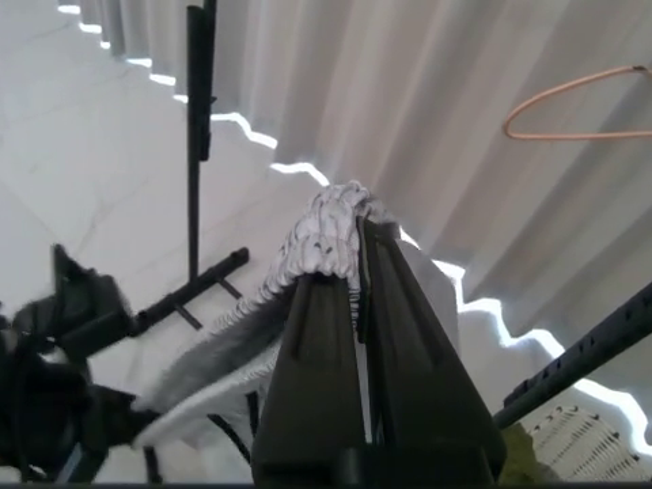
**Question:** What's the range from the camera to the spot at (4, 276), in metres? A rough figure will do. Answer in JSON.
**Answer:** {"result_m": 1.1}

**Question:** The spot at (152, 268) or the spot at (215, 173), which one's closer? Answer in JSON.
**Answer:** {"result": "spot at (152, 268)"}

**Question:** Check whether the spot at (649, 423) lies at a greater depth than the spot at (298, 147). Answer in JSON.
**Answer:** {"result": false}

**Question:** So how far away from us is the spot at (264, 64) in this picture, in metres? A rough figure will do. Answer in JSON.
**Answer:** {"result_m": 1.5}

**Question:** How far is it from the spot at (215, 173) over to the spot at (298, 147), in metres? A rough figure will do. Answer in JSON.
**Answer:** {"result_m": 0.3}

**Question:** From the camera, how far is the spot at (641, 253), in metres? A rough figure will do. Answer in JSON.
**Answer:** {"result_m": 1.1}

